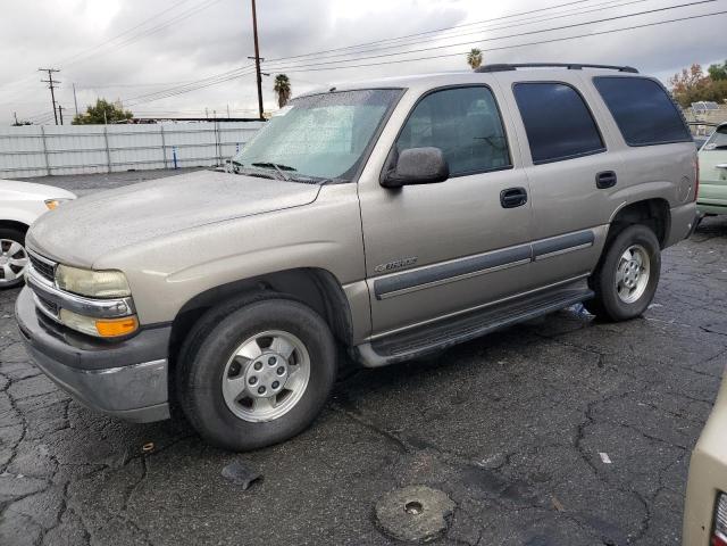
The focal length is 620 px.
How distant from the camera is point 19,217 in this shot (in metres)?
6.43

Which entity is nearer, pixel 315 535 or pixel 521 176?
pixel 315 535

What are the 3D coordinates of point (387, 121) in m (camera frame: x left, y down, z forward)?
(-0.14, -0.87, 3.54)

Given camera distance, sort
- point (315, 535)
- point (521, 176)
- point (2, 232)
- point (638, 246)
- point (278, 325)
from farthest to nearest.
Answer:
point (2, 232) > point (638, 246) > point (521, 176) > point (278, 325) > point (315, 535)

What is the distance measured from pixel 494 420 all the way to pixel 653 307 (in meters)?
2.78

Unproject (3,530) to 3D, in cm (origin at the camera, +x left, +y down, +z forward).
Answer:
(153, 110, 265)

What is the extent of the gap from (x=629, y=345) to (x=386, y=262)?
2.26 meters

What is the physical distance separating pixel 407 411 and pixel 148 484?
1.46m

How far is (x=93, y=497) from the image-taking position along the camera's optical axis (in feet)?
9.38

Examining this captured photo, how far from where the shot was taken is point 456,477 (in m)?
2.93

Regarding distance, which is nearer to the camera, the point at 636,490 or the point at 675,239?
the point at 636,490

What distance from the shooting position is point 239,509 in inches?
108

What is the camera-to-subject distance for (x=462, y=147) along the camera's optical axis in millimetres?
3816

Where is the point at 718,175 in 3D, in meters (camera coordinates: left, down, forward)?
(-4.87, -1.33, 8.51)

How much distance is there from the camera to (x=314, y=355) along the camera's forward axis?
326cm

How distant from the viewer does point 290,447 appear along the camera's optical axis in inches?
128

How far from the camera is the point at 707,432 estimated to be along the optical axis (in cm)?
152

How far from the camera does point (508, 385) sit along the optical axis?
13.0 feet

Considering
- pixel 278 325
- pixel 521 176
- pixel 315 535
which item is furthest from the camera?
pixel 521 176

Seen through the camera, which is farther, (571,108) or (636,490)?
(571,108)

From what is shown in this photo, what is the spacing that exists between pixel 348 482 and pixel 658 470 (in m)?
1.47

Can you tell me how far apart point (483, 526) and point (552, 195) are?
2335 mm

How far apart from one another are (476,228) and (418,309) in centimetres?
62
